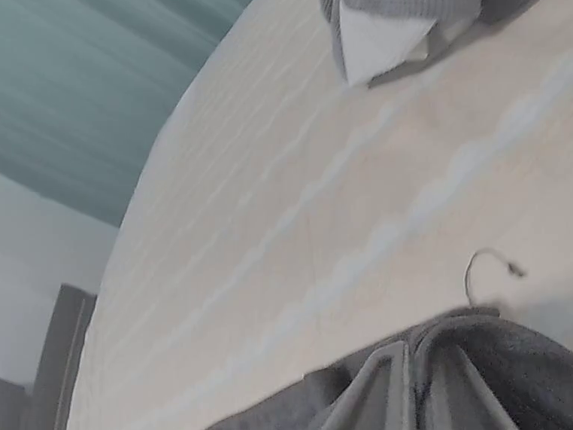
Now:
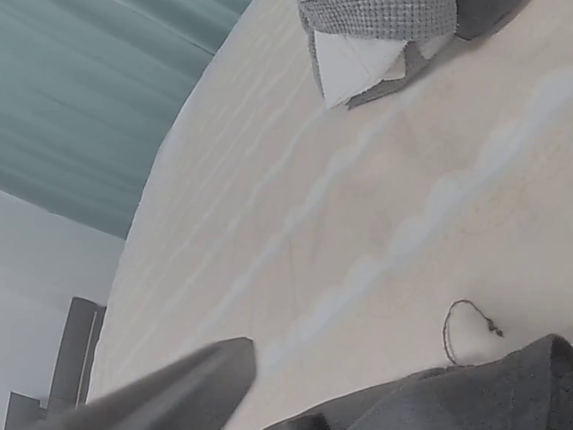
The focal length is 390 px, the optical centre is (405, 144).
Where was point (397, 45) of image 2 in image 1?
[425, 25]
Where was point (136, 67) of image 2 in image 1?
[138, 53]
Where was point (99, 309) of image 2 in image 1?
[89, 297]
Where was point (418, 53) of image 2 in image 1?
[441, 35]
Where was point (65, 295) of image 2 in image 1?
[53, 282]
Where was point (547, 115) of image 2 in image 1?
[561, 88]
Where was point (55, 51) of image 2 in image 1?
[57, 34]
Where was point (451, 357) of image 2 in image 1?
[473, 300]
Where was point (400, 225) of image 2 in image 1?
[422, 188]
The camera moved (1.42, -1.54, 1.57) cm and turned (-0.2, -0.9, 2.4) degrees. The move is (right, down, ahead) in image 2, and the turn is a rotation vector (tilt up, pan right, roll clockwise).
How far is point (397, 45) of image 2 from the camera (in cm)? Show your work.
Same point in image 1: (425, 25)
Lens distortion: small
With the camera's turn undone = (425, 25) rotated by (0.2, 0.9, -2.4) degrees = (426, 23)
Shift in x = 426 - 397 = 29 px
Pixels from centre = 426 - 405 = 21 px
Depth = (focal length * move right - pixels from centre * move ahead) / shift = (390 * 1.42 - 21 * 1.57) / 29 = (553.8 - 32.97) / 29 = 520.83 / 29 = 18.0 cm
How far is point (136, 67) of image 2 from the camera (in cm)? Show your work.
Same point in image 1: (138, 53)
Lens distortion: too large to triangulate
Depth by eye ~ 147.4 cm
